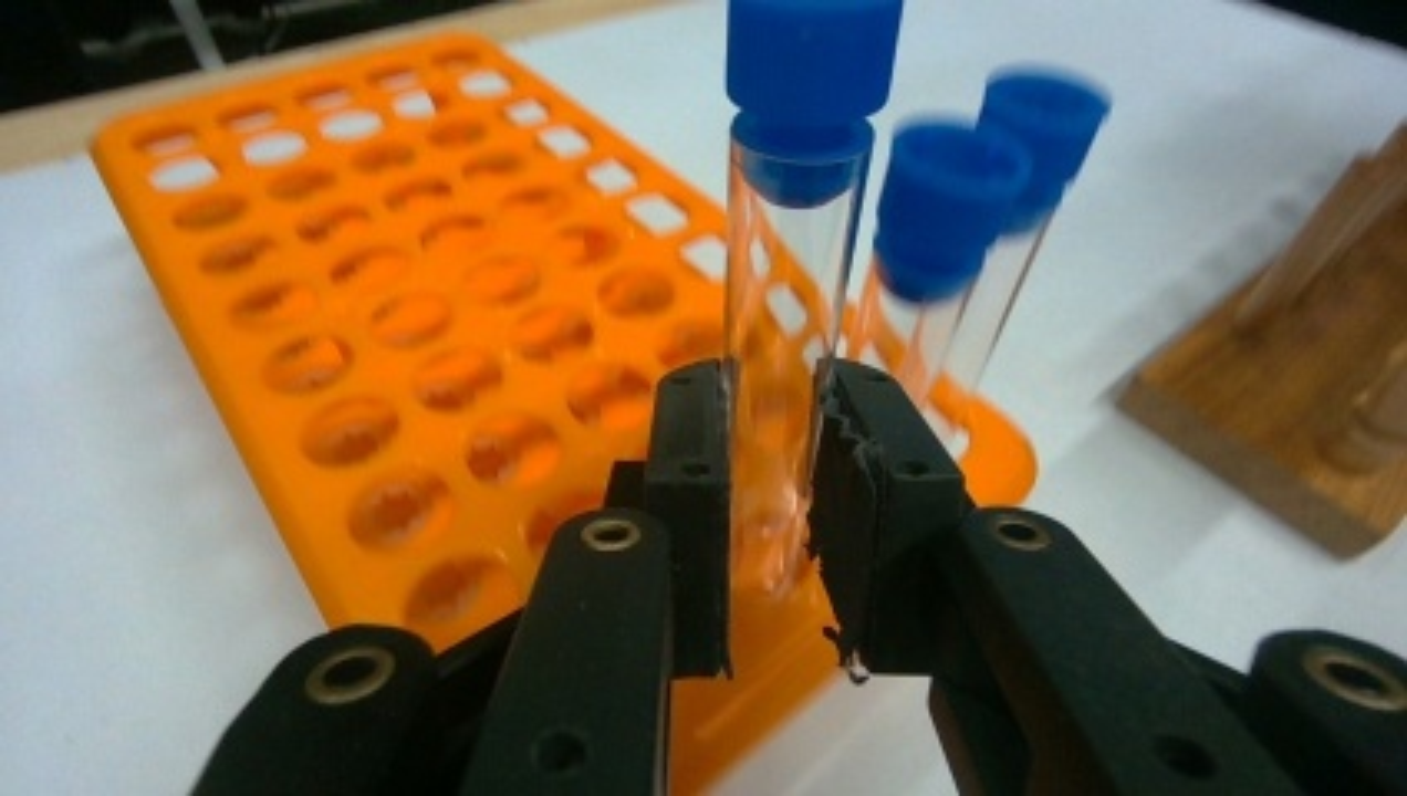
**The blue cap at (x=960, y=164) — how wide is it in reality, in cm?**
1.4 centimetres

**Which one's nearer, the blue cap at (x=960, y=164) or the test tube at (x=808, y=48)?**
the test tube

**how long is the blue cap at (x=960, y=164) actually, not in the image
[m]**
0.022 metres

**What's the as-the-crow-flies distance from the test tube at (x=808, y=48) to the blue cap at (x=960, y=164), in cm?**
3.4 centimetres

